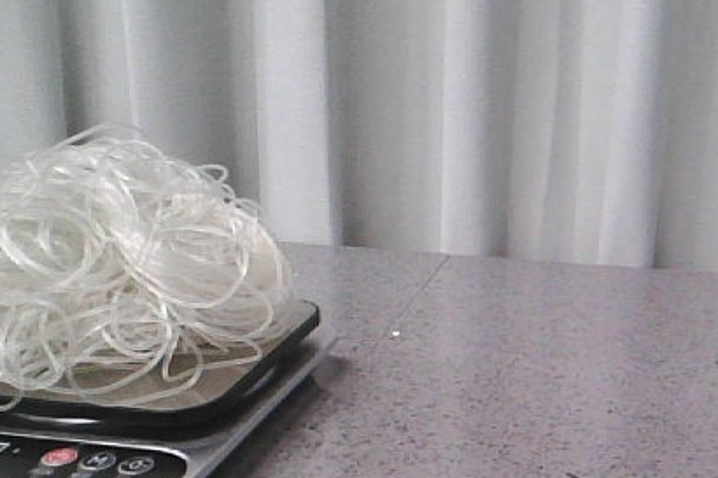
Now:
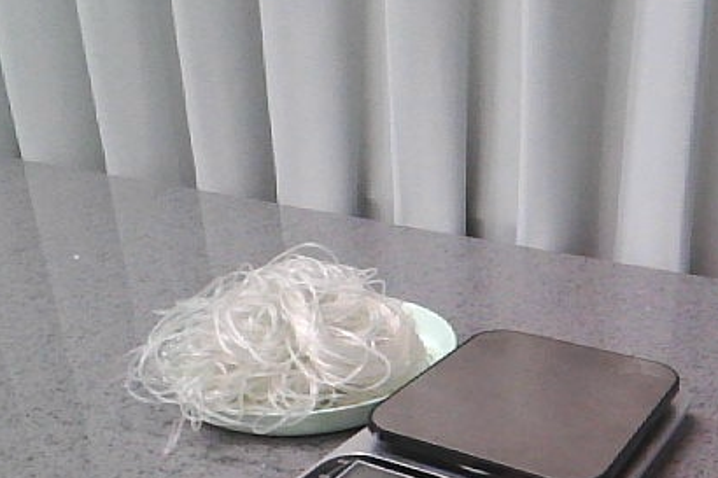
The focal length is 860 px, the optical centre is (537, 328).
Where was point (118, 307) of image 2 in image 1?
out of view
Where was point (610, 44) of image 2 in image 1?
[229, 5]
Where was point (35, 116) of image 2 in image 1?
out of view
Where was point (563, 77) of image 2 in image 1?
[177, 39]
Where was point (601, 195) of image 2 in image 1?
[239, 174]
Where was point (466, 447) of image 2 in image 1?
[39, 394]
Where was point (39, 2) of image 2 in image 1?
out of view
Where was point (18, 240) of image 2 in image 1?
out of view
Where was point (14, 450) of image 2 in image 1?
out of view
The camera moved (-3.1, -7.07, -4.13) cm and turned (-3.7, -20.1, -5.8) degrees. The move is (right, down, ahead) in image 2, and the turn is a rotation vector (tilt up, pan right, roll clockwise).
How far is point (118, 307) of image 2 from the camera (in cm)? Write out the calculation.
Same point in image 1: out of view, so can't triangulate
Estimated depth ≈ 68.7 cm
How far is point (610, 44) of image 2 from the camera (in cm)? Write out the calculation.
Same point in image 1: (229, 5)
Lens distortion: small
Without the rotation = (229, 5) rotated by (3.7, 20.1, 5.8) degrees = (574, -55)
Parallax in y = -55 - 44 = -99 px
Pixels from centre = -55 - 328 = -383 px
Depth = (focal length × move down - pixels from centre × move ahead) / parallax = (860 × (-7.07) - (-383) × (-4.13)) / (-99) = (-6080.2 - 1581.79) / (-99) = -7661.99 / (-99) = 77.4 cm
